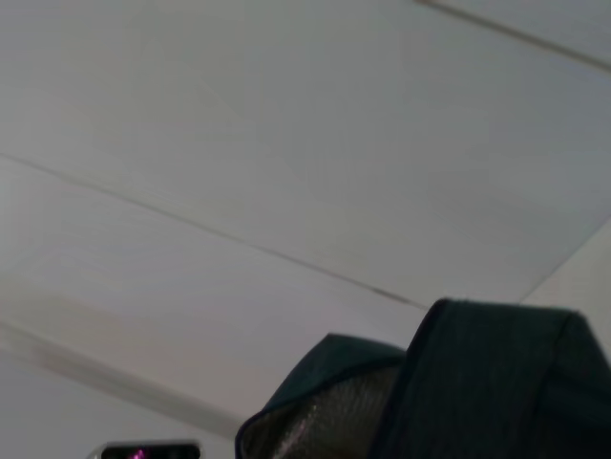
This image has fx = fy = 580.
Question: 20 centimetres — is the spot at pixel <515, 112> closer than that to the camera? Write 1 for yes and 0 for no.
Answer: 0

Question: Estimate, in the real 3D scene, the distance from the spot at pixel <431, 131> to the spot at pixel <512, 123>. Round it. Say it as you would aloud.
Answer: Six centimetres

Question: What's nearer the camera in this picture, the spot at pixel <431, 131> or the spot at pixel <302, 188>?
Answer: The spot at pixel <431, 131>

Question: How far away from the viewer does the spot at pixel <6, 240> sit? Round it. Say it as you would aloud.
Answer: Eighty-nine centimetres

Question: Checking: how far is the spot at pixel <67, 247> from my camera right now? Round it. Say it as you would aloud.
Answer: Eighty-four centimetres

